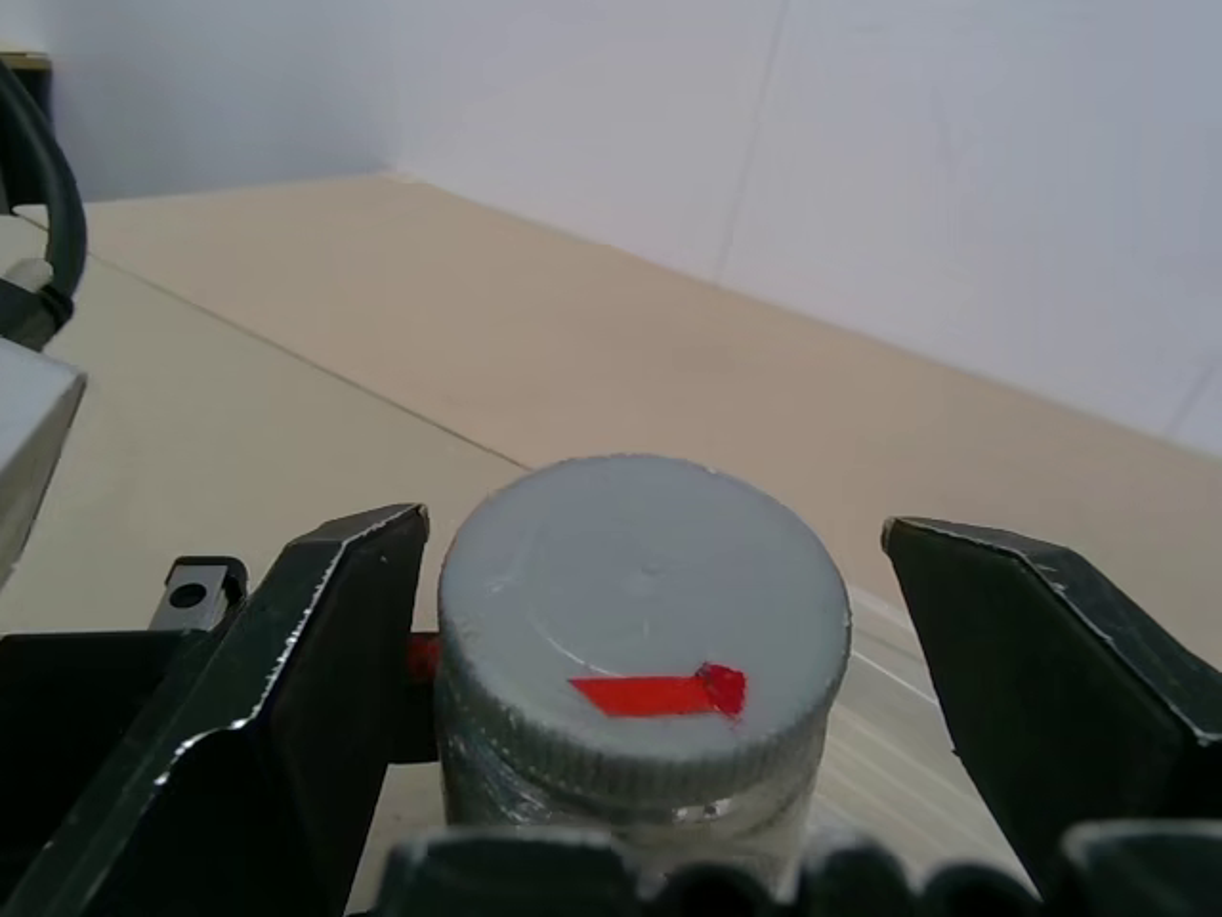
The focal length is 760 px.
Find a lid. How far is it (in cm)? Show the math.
Location: (638, 595)
Endpoints: (442, 630), (848, 630)
Apparent span = 848 - 442 = 406 px
Physical span ≈ 4.3 cm
Distance = focal length * physical span / apparent span = 760 * 4.3 / 406 = 8.0 cm
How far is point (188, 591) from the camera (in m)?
0.139
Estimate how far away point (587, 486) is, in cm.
8.7
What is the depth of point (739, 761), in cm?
6.6
